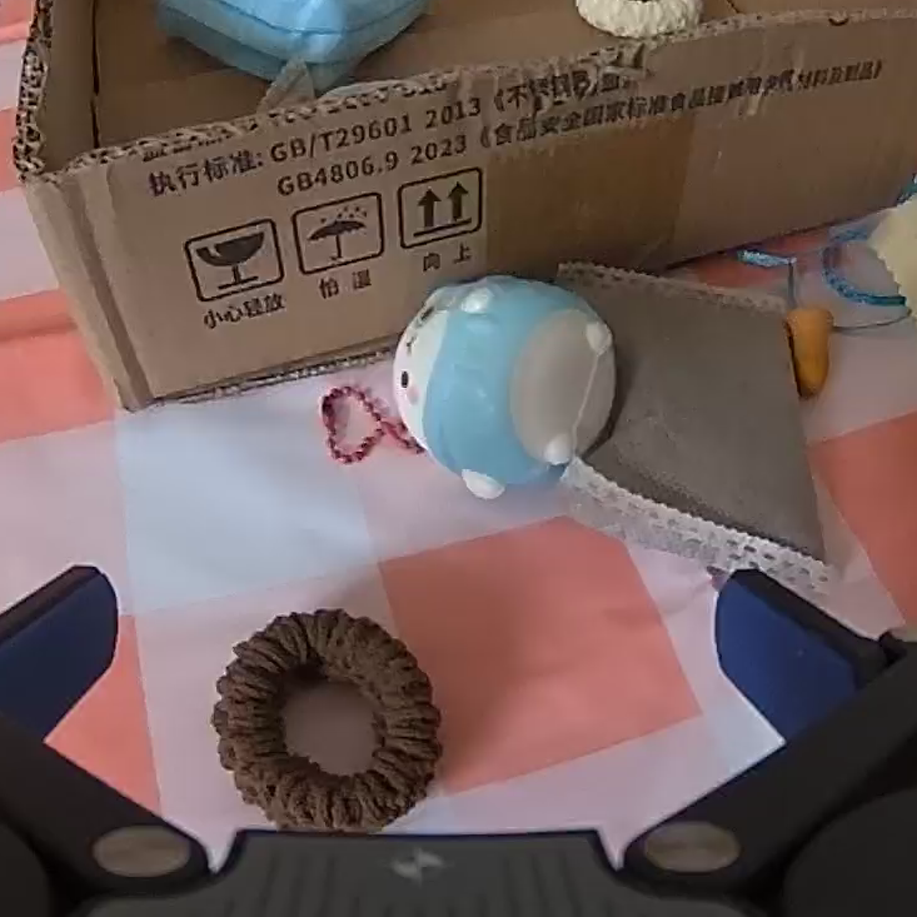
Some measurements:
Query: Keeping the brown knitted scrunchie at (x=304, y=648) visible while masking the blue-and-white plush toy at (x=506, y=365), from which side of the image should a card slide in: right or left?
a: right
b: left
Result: a: right
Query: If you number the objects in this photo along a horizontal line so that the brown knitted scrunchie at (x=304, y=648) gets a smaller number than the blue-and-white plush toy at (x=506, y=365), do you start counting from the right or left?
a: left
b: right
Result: a: left
